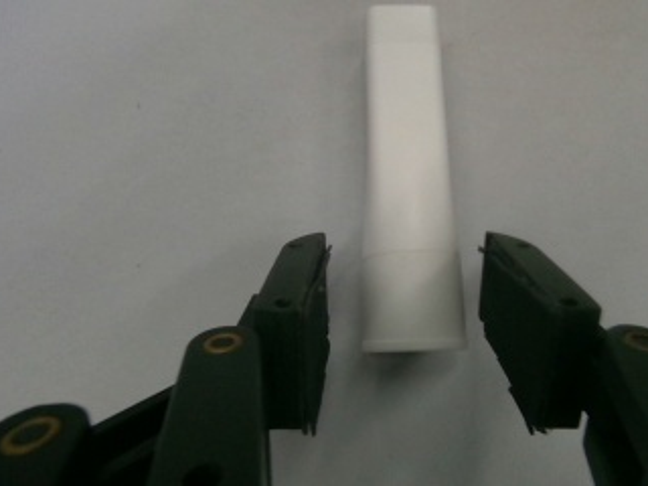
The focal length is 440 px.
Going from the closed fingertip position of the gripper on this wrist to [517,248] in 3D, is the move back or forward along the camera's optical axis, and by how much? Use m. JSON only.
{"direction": "back", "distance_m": 0.028}

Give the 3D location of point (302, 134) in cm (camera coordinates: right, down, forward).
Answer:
(-0.6, -3.1, 12.8)

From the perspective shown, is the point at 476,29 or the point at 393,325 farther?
the point at 476,29

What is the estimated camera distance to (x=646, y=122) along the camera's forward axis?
12.3 centimetres

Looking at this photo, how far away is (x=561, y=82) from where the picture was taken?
5.03 inches

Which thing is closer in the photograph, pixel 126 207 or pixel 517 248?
pixel 517 248

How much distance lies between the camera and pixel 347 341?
11.5cm

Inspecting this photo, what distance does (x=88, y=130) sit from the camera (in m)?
0.132

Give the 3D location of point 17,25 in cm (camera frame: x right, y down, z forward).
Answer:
(-9.3, -6.6, 14.1)

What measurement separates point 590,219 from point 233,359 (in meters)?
0.106

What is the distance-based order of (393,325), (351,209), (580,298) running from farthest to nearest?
(351,209) → (393,325) → (580,298)

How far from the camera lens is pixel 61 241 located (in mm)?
125

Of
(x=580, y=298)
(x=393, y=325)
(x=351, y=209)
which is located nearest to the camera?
(x=580, y=298)

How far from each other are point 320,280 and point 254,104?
0.069m

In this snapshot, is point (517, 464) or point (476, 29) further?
point (476, 29)

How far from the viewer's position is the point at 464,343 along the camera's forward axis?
0.303 feet

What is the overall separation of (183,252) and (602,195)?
0.119 meters

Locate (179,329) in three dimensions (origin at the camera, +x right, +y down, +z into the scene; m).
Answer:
(-0.038, 0.023, 0.119)

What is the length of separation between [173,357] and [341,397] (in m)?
0.045

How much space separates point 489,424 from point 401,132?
0.076 meters

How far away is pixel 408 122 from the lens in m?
0.105

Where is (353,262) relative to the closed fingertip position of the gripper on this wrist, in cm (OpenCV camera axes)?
(-1.0, -0.2, 0.7)

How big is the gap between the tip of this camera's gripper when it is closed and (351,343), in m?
0.022

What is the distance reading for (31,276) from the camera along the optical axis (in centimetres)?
12.4

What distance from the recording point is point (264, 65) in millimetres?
134

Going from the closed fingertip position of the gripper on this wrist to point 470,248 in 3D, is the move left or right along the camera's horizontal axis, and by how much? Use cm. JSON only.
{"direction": "right", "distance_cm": 2.2}
